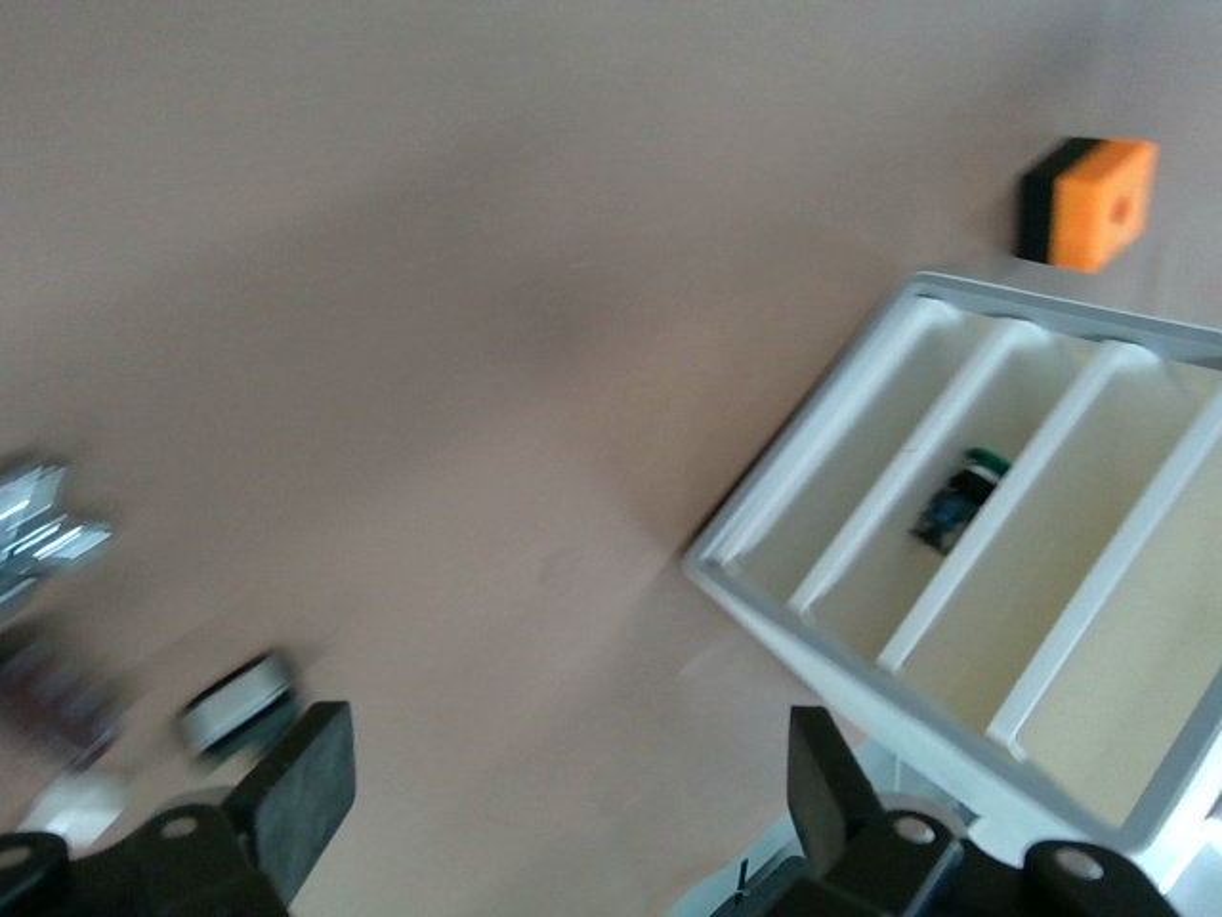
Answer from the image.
- measured depth of the orange box: 22.2 inches
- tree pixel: Not visible
